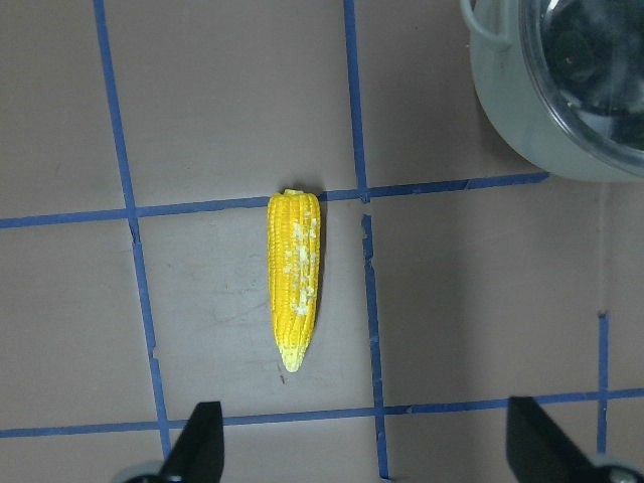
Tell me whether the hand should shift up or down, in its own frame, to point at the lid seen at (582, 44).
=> In the tool frame, pointing straight at the lid seen at (582, 44) requires the gripper to move up.
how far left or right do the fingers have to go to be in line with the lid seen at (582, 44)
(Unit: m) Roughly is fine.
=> The sideways correction needed to align the end effector with the lid seen at (582, 44) is 0.21 m to the right.
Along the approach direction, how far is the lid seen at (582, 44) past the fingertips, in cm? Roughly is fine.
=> Depth-wise, along the approach, the lid seen at (582, 44) lies in front of the fingers by 26 cm.
